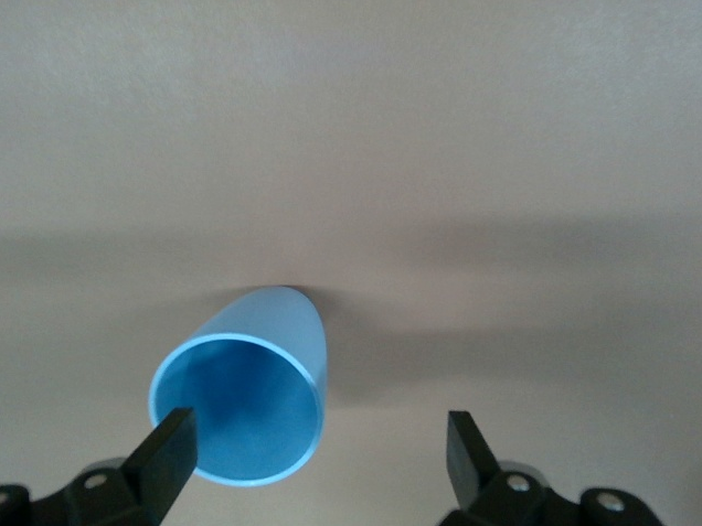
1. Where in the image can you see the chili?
I can't find the chili in this picture.
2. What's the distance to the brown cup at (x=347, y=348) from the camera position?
No brown cup in view, so I can't say.
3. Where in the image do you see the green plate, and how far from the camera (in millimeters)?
I can't tell, because I don't see any green plate.
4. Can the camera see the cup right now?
Yes
